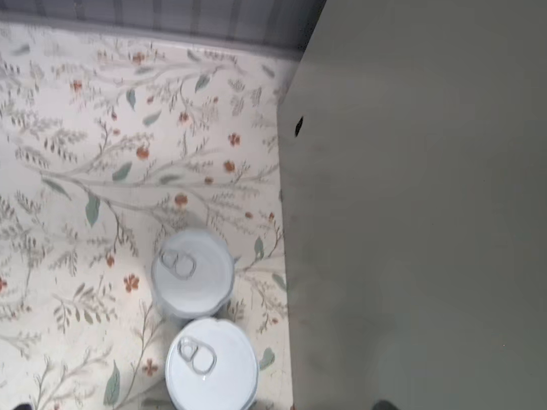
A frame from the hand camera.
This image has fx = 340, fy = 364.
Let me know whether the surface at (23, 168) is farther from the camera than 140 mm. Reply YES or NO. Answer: YES
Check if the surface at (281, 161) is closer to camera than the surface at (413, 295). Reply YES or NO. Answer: NO
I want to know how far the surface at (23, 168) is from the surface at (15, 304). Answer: Approx. 145 mm
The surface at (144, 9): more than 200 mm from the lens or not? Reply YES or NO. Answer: YES
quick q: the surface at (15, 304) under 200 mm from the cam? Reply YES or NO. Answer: NO
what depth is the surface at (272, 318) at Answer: Approx. 352 mm
